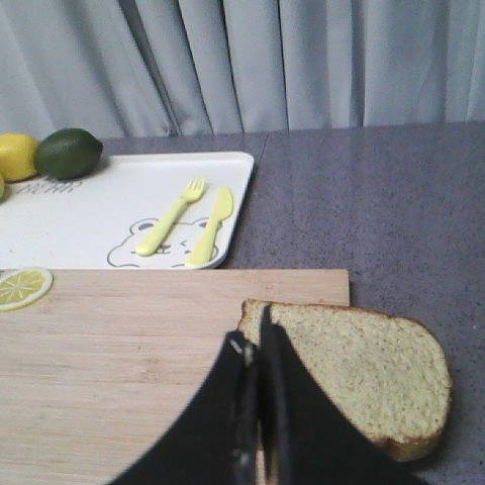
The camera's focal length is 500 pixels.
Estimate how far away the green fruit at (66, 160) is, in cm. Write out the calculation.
Actual size ≈ 7.0 cm
Edge pixels: (61, 179), (75, 129)
Apparent size = √((75 - 61)² + (179 - 129)²) = 52 px
Distance from the camera = focal length · actual size / apparent size = 500 · 7.0 / 52 = 67.3 cm
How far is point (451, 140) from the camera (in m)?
0.669
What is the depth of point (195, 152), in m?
0.731
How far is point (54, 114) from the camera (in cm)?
81.3
